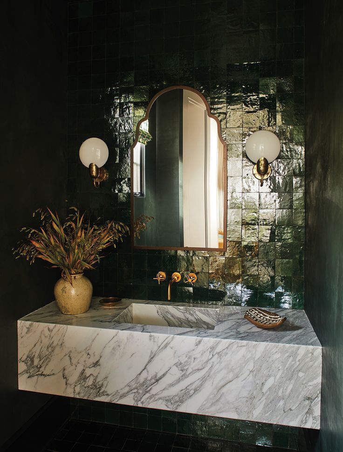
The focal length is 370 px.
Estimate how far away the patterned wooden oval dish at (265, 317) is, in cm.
201.4
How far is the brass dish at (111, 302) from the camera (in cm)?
244.3
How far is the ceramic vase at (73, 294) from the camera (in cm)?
221.1
